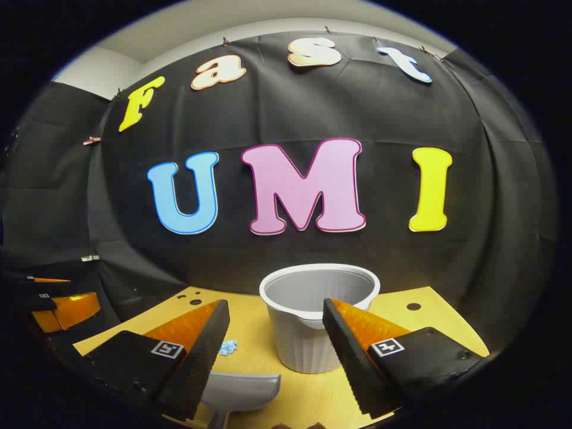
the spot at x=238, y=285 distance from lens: 0.680 m.
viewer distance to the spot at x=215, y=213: 0.609 m.
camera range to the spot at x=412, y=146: 0.473 m.
